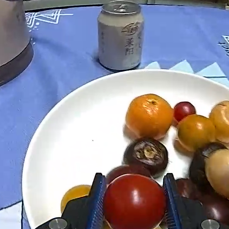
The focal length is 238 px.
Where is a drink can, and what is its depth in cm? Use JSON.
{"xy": [120, 37], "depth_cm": 29.8}
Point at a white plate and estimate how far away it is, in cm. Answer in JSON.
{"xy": [64, 135], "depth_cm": 22.9}
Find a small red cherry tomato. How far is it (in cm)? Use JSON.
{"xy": [185, 110], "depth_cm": 24.9}
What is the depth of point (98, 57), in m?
0.35
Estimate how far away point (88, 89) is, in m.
0.26
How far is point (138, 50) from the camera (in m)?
0.33
